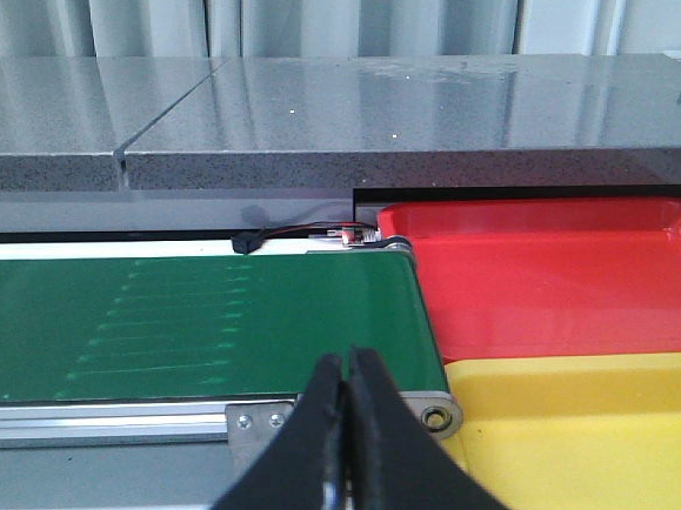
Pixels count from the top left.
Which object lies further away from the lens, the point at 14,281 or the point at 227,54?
The point at 227,54.

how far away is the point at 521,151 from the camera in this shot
54.6 cm.

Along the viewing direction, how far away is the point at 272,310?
35.2 cm.

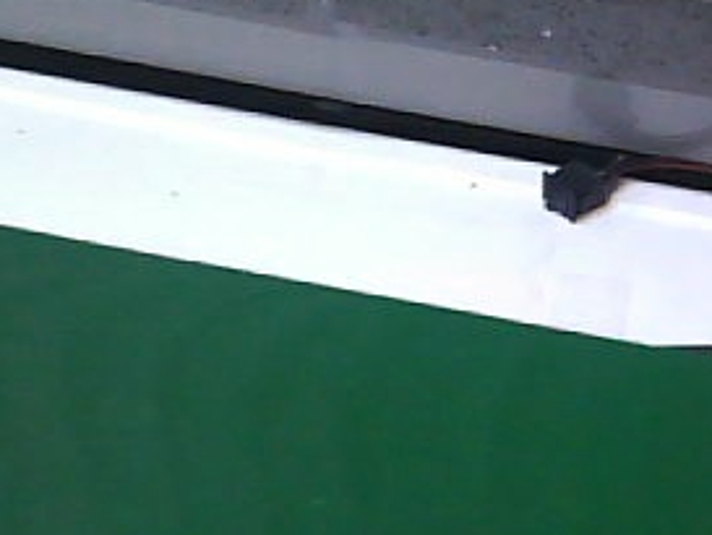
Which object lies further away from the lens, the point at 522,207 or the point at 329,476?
The point at 522,207.

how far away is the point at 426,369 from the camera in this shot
37.9 cm.

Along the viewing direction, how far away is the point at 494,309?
49.9 cm.

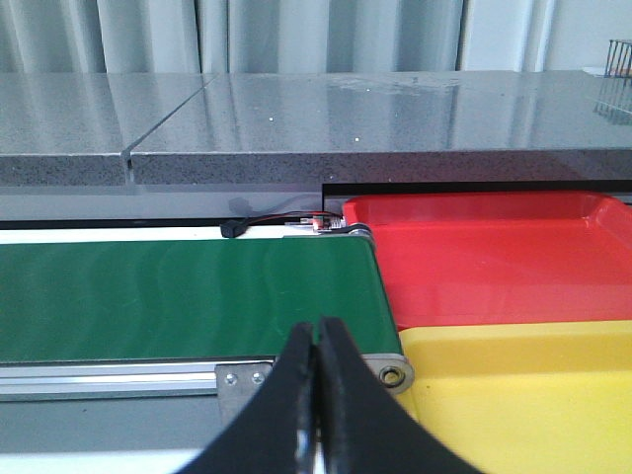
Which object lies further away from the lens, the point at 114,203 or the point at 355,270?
The point at 114,203.

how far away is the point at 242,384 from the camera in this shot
28.5 cm.

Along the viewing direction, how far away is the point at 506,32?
111.5 cm.

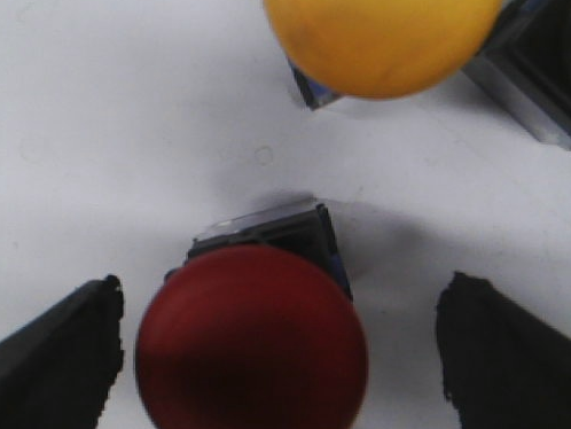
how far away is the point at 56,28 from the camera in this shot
16.0 cm.

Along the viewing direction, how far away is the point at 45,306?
17.2 cm.

